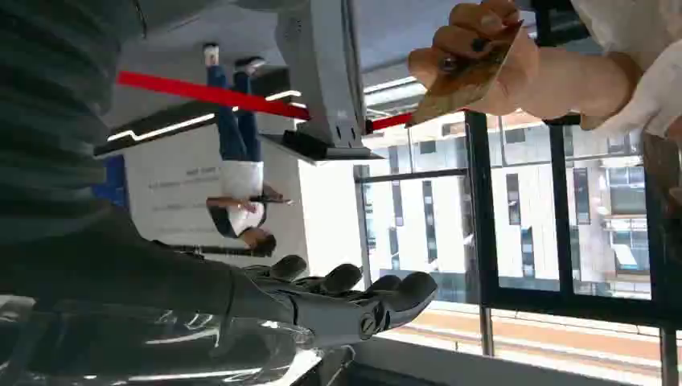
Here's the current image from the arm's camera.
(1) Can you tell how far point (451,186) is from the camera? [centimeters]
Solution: around 358.1 cm
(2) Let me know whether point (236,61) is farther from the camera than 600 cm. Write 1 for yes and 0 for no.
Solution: 0
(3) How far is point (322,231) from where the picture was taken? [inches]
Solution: around 128.6 in
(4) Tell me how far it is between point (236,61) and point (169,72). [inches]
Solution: around 25.3 in
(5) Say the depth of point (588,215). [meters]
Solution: around 2.830 m
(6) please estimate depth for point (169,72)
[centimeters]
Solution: around 301.1 cm
